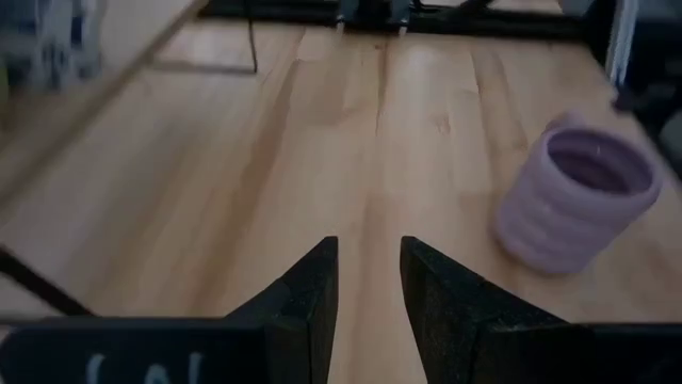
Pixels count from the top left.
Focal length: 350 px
Input: Still short of the ribbed mug at (580, 197) after the jaws advance 2.3 inches straight ahead?
[A] Yes
[B] No
Output: [A]
Input: Estimate the left/right move needed to align the gripper with the ribbed mug at (580, 197).
[A] right by 6 inches
[B] left by 6 inches
Output: [A]
